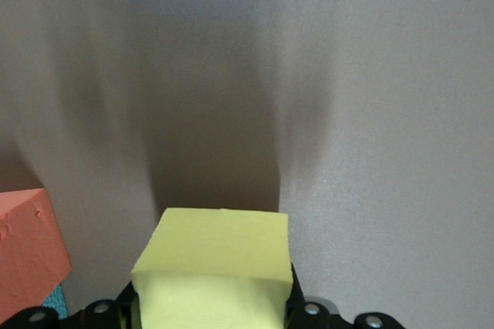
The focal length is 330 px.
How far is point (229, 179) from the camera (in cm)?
19.1
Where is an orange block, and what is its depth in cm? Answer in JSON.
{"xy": [15, 255], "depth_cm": 17.5}
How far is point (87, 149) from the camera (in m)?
0.193
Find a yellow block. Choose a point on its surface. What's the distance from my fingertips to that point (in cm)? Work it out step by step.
Where the fingertips would meet: pixel (218, 288), depth ≈ 16.4 cm
Yellow block: pixel (213, 270), depth ≈ 12.5 cm
Ahead = object depth - fingertip depth = 12.5 - 16.4 = -3.9 cm
Right of the fingertips ≈ 0.0 cm
Down from the fingertips ≈ -2.2 cm
Straight-line distance = √(ahead² + right² + down²) = √((-3.9)² + 0.0² + (-2.2)²) = 4.5 cm
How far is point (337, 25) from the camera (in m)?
0.161
